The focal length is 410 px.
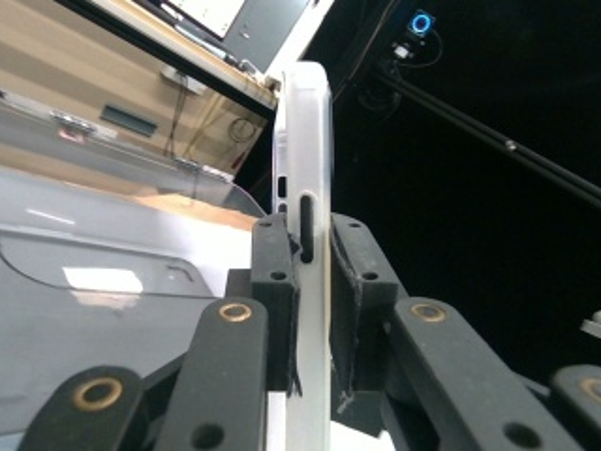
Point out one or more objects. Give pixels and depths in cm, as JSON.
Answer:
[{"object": "case", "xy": [307, 121], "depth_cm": 8.9}]

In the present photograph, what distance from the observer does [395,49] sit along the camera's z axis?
142.2 cm

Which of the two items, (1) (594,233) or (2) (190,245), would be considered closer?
(2) (190,245)

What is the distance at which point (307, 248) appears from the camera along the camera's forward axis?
9.4cm

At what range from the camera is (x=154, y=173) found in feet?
1.113

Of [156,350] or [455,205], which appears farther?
[455,205]

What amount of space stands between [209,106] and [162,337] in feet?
4.907

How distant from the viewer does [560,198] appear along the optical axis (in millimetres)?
1123

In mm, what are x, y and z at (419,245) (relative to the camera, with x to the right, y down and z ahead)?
(383, 64, 1362)

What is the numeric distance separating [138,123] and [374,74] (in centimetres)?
87.6

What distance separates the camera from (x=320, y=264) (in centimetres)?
9.3

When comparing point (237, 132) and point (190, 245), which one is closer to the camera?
point (190, 245)

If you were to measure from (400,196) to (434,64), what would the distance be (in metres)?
0.438

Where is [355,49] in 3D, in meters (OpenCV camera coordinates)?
(0.186, -0.601, 1.413)

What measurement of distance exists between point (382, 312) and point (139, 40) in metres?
1.142

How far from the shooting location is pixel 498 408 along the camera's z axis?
0.160 feet

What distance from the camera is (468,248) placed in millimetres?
1264

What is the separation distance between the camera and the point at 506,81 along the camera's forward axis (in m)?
1.220
